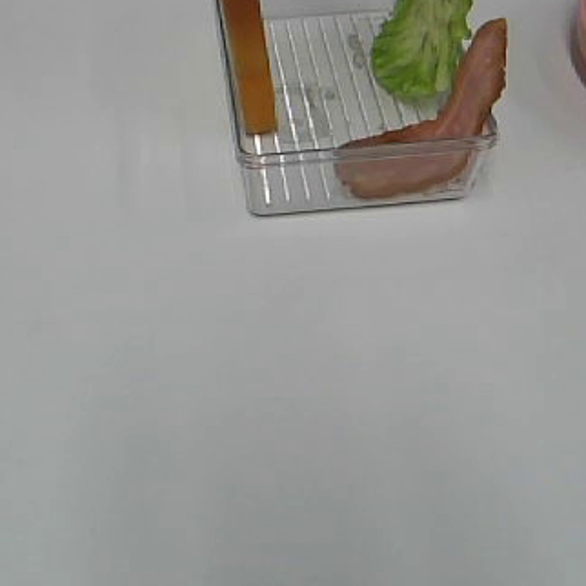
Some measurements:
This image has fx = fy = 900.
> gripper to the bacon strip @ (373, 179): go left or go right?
Right.
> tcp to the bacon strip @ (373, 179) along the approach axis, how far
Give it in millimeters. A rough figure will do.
Approx. 350 mm.
